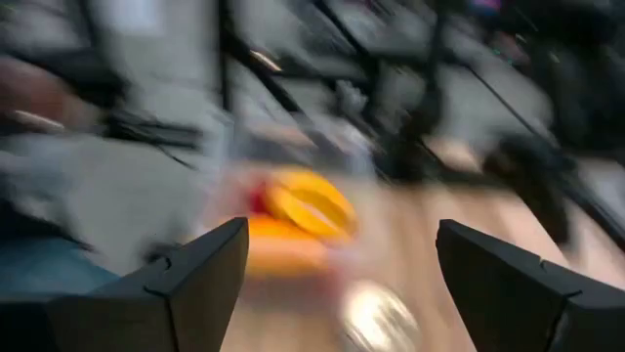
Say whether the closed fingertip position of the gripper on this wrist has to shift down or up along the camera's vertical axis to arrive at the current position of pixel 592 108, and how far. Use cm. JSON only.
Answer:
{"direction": "up", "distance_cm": 7.9}

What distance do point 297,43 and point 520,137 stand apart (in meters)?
0.981

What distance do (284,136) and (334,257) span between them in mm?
299

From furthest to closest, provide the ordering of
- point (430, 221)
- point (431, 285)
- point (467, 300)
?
point (430, 221) > point (431, 285) > point (467, 300)

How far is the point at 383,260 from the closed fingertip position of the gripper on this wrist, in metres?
0.399

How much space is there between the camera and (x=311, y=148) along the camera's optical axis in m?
0.545

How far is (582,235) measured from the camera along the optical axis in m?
0.576

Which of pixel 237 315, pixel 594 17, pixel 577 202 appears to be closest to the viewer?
pixel 594 17

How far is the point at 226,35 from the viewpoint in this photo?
509 millimetres

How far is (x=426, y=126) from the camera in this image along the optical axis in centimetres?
59.1

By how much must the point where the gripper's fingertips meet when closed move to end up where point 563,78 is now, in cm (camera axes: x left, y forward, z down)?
(-22.6, 18.7, -11.2)

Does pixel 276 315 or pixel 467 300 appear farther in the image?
pixel 276 315

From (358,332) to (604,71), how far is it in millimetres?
338

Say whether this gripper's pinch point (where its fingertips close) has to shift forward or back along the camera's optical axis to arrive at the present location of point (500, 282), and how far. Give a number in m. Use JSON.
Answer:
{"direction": "back", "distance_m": 0.035}

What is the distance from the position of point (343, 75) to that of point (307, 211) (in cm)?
71.4

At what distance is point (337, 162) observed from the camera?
1.763ft

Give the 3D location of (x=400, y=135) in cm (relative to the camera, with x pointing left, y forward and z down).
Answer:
(-17.6, 63.7, -8.5)

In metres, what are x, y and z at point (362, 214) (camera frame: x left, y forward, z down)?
(-0.088, 0.561, 0.065)

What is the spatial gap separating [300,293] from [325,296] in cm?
3.4

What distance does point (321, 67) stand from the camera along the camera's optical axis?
983 millimetres

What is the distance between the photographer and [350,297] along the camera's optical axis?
374mm

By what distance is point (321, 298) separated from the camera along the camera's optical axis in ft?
1.361

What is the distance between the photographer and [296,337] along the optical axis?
0.372m

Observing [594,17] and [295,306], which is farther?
[295,306]

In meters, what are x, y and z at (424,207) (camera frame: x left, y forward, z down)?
(-0.208, 0.593, 0.056)

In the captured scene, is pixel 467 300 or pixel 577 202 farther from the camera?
pixel 577 202
